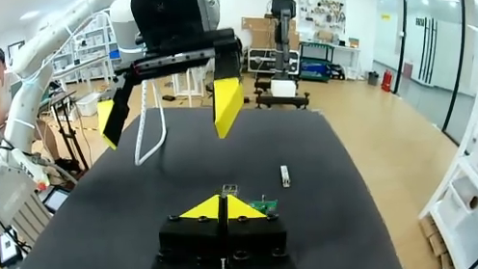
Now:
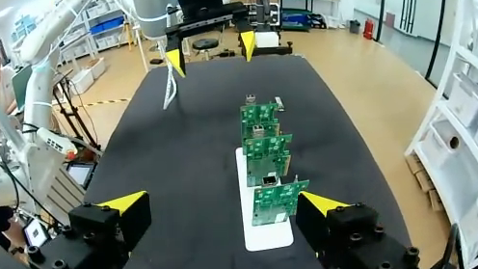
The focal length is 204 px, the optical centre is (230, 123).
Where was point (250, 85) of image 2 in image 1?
[251, 146]
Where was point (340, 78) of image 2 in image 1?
[356, 134]
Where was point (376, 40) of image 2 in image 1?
[394, 92]
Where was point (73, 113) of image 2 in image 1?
[71, 135]
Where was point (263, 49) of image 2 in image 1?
[279, 99]
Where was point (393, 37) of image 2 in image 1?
[410, 88]
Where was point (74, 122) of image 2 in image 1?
[71, 145]
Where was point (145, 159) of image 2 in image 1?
[103, 221]
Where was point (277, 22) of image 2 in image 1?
[295, 71]
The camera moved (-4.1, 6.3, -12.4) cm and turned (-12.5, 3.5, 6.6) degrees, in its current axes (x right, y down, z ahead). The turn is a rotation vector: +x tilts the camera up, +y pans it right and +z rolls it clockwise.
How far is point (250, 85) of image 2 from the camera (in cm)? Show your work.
Match in image 1: (251, 146)
Lens distortion: small
Corrected for the turn = (251, 146) rotated by (12.5, -3.5, -6.6) degrees = (238, 100)
Shift in y = 100 - 85 = 15 px
Pixels from centre = 100 - 123 = -23 px
Depth = (focal length × move down - pixels from centre × move ahead) / shift = (204 × 6.3 - (-23) × (-12.4)) / 15 = (1285.2 - 285.2) / 15 = 1000 / 15 = 66.7 cm
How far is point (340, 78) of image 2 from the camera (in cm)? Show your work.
Match in image 1: (356, 134)
Lens distortion: too large to triangulate
Depth by eye ≈ 206.6 cm
